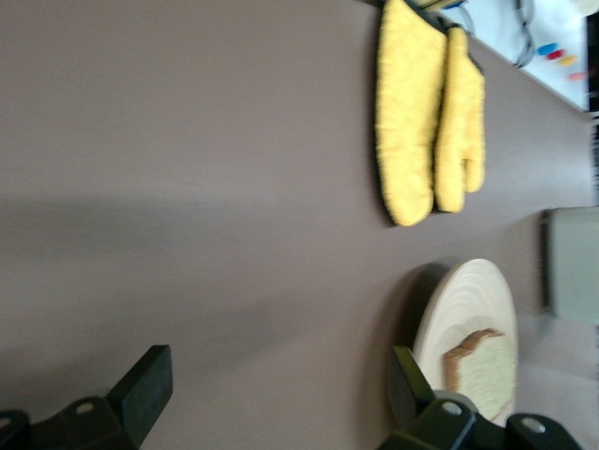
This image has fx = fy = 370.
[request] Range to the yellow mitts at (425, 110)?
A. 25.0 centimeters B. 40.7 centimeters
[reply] B. 40.7 centimeters
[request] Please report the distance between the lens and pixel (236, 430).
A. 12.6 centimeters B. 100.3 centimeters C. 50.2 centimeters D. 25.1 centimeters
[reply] D. 25.1 centimeters
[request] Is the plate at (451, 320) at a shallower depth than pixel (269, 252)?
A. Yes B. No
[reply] B. No
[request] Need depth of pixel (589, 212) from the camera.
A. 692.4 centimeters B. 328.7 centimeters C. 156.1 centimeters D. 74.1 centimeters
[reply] D. 74.1 centimeters
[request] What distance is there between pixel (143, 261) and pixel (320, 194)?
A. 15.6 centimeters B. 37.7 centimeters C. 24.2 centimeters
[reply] A. 15.6 centimeters
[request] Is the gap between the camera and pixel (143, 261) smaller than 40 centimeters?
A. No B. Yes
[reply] B. Yes
